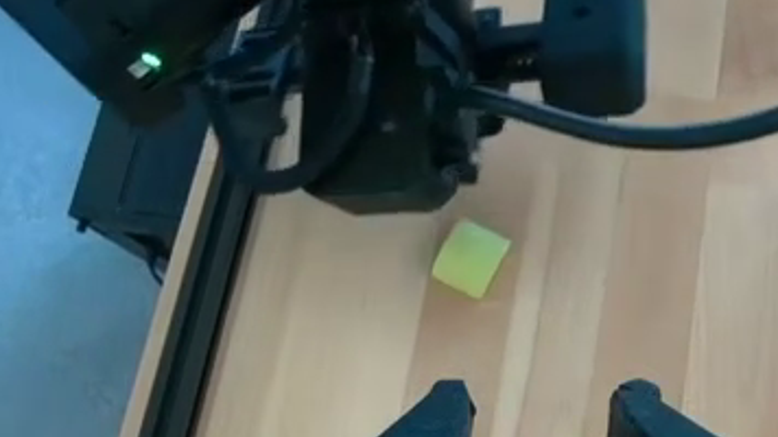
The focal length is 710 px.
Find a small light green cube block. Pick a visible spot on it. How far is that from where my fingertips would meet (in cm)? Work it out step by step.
Where the fingertips would meet: pixel (539, 413), depth: about 11.0 cm
Small light green cube block: pixel (475, 250), depth: about 38.3 cm
Forward = object depth - fingertip depth = 38.3 - 11.0 = 27.3 cm
Right of the fingertips: about -0.9 cm
Down from the fingertips: about -4.0 cm
Distance = sqrt(forward^2 + right^2 + down^2) = sqrt(27.3^2 + (-0.9)^2 + (-4.0)^2) = 27.6 cm
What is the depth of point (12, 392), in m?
1.174
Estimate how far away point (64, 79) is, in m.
1.321
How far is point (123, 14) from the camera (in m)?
0.198
